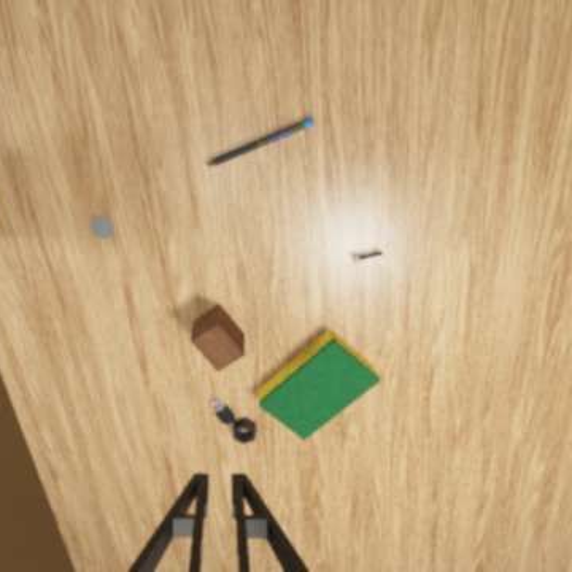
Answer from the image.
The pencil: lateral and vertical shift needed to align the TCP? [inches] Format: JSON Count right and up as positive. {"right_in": 1.4, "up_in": 6.7}
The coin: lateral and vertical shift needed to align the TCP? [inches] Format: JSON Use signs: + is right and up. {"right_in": -4.5, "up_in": 3.8}
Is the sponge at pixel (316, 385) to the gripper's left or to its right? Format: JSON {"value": "right"}
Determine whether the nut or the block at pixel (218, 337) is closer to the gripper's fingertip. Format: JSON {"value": "block"}
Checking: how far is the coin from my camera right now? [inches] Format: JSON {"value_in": 18.1}
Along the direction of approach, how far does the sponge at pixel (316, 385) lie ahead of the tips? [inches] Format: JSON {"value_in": 12.7}
